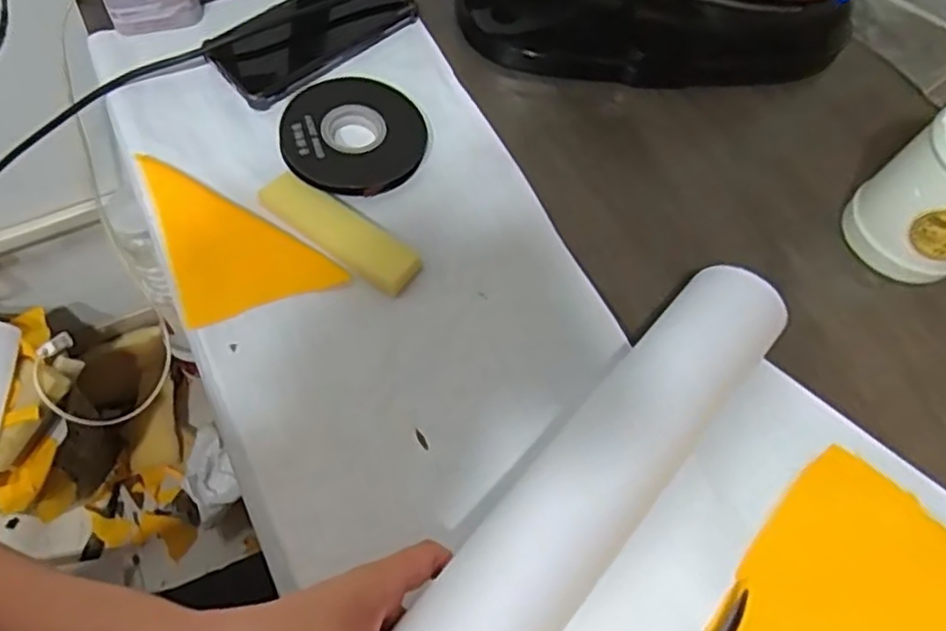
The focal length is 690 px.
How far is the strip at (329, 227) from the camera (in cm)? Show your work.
Edges: (266, 185), (412, 282)
Actual size ≈ 12.1 cm
Size in the image = √((412 - 266)² + (282 - 185)²) = 175 px
Distance from the camera = focal length × actual size / size in the image = 690 × 12.1 / 175 = 47.7 cm
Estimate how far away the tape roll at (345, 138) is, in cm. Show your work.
Edges: (278, 137), (429, 137)
Actual size ≈ 11.1 cm
Size in the image = 429 - 278 = 151 px
Distance from the camera = focal length × actual size / size in the image = 690 × 11.1 / 151 = 50.7 cm
